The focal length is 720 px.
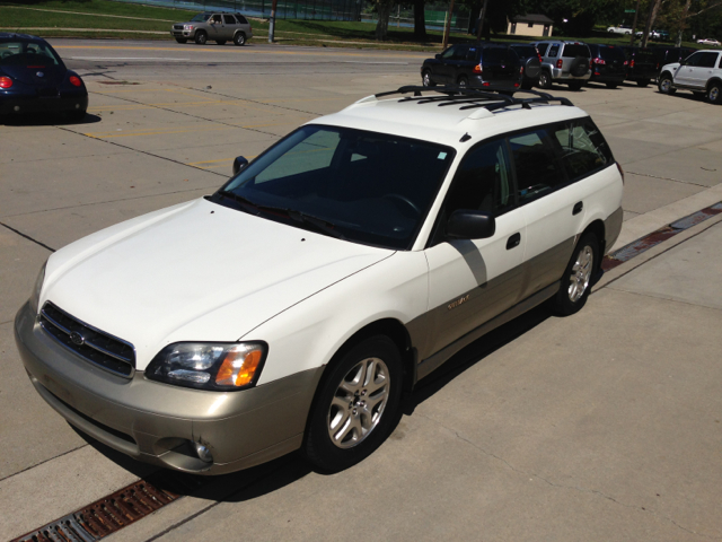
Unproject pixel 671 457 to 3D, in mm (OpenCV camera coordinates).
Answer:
(1800, 1081, 4180)

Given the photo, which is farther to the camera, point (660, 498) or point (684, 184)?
point (684, 184)

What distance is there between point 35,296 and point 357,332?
1795 mm

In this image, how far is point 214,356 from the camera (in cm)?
325

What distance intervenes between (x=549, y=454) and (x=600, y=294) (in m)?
3.00

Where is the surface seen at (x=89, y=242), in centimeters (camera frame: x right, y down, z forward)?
(-165, -17, 439)

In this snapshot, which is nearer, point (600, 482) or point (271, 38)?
point (600, 482)

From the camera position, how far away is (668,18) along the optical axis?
194 feet

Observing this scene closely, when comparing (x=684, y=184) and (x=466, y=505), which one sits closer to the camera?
(x=466, y=505)

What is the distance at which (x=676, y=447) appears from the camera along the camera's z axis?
429cm

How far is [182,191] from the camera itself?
370 inches

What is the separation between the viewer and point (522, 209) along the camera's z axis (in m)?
4.96

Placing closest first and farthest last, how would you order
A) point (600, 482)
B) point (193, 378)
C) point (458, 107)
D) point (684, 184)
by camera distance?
1. point (193, 378)
2. point (600, 482)
3. point (458, 107)
4. point (684, 184)

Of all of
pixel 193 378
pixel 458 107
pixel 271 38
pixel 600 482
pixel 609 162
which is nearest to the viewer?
pixel 193 378

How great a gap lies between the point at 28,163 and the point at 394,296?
27.4 ft

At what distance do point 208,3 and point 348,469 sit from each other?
216 feet

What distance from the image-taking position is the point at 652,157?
14.2 meters

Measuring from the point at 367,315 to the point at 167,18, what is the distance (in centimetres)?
4998

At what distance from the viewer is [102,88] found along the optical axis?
18.0 metres

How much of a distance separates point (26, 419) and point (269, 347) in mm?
1889

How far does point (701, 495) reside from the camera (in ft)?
12.6

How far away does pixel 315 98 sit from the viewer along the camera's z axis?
1914 centimetres

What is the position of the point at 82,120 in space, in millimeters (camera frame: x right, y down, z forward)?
(-5334, -2889, 13844)
